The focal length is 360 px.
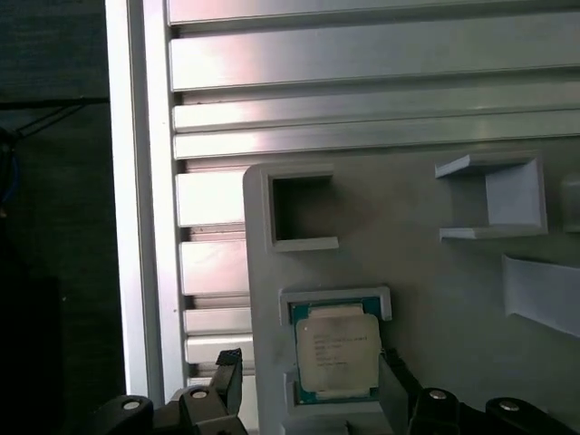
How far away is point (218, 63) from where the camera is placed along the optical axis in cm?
21.0

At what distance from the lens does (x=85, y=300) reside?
106.9 centimetres

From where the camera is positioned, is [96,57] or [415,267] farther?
[96,57]

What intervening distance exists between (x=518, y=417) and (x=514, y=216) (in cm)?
11.0

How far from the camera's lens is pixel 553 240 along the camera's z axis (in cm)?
19.8

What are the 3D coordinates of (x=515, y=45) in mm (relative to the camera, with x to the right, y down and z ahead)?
(130, -101, 204)

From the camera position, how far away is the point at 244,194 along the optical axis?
0.204 meters

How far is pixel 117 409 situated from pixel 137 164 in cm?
15.0

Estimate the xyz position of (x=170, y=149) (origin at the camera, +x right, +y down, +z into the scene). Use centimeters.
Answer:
(-6.9, -4.2, 21.2)

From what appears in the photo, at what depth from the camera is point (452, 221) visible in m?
0.199

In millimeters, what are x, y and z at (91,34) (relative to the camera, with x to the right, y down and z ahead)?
(-609, -576, 1099)

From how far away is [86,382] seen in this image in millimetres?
1065

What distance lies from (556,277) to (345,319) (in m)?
0.098

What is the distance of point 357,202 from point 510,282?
94 mm

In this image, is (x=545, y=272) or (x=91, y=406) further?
(x=91, y=406)

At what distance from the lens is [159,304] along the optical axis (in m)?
0.211

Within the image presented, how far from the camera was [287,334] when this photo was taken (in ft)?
0.658

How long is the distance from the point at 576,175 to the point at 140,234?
0.250 m

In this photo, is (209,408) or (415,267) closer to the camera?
(209,408)

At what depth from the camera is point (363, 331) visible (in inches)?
7.28

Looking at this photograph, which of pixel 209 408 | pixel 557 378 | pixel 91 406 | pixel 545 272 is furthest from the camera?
pixel 91 406

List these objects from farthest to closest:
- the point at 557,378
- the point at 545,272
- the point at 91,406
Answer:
the point at 91,406 > the point at 557,378 > the point at 545,272

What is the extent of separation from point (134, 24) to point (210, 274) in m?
0.155
